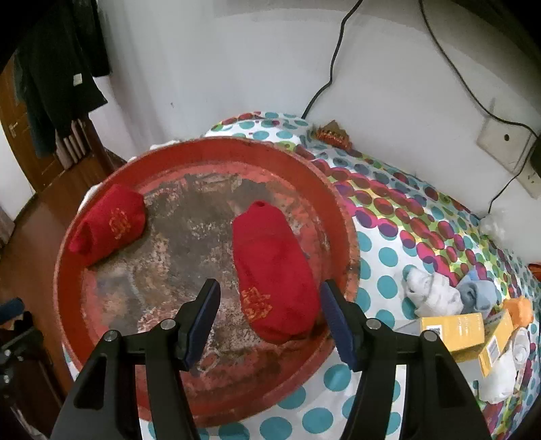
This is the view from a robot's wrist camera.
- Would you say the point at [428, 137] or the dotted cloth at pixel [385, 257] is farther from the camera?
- the point at [428, 137]
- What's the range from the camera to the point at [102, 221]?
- 16.7 centimeters
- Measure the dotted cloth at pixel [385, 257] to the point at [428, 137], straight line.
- 20.7 centimeters
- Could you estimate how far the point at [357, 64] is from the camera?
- 21.4 centimeters
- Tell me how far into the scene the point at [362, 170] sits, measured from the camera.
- 28.2 centimeters
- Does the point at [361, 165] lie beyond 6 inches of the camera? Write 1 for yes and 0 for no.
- 1
